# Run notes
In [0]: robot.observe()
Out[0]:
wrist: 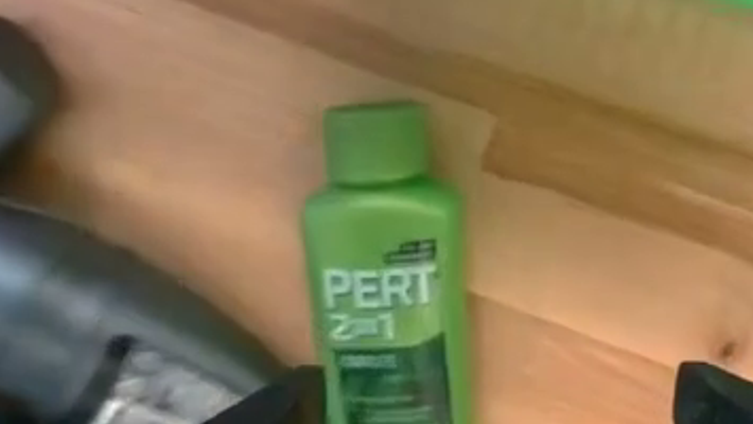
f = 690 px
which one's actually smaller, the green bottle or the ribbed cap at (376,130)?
ribbed cap
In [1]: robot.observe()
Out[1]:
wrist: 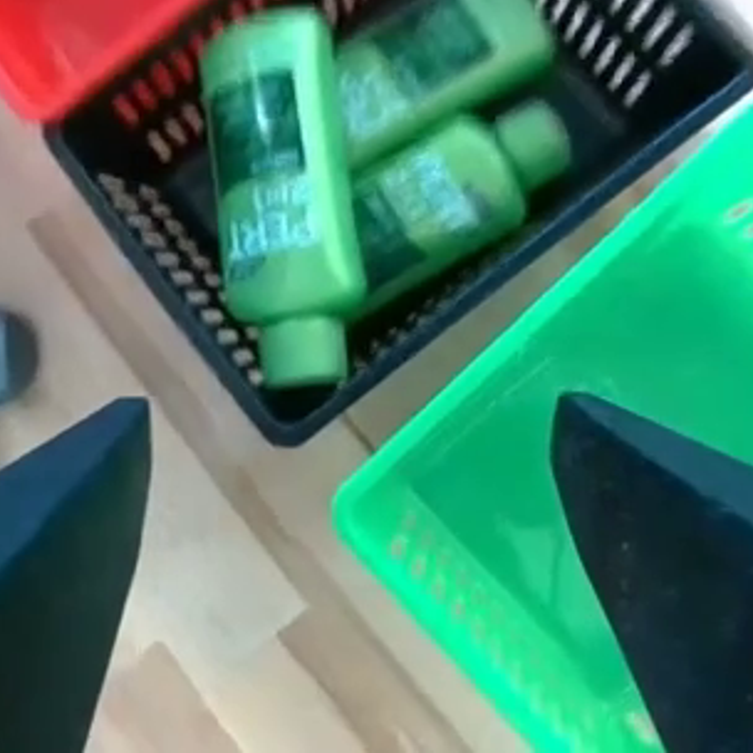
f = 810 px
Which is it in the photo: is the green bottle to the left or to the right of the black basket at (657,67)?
left
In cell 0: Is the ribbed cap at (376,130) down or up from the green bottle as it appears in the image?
up
